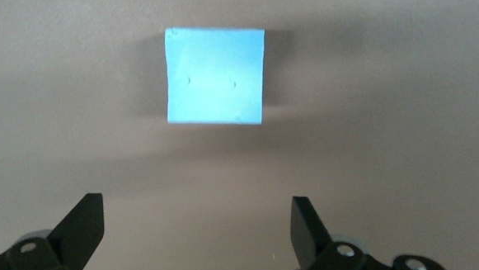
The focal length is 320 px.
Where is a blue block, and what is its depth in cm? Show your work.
Pixel: (213, 63)
Endpoints: (167, 75), (262, 76)
Apparent size = sqrt((262 - 167)^2 + (76 - 75)^2) = 95 px
True size: about 5.8 cm
Depth = focal length * true size / apparent size = 320 * 5.8 / 95 = 19.5 cm
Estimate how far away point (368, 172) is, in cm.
27.1
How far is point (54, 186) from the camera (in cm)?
27.8
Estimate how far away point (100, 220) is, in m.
0.150
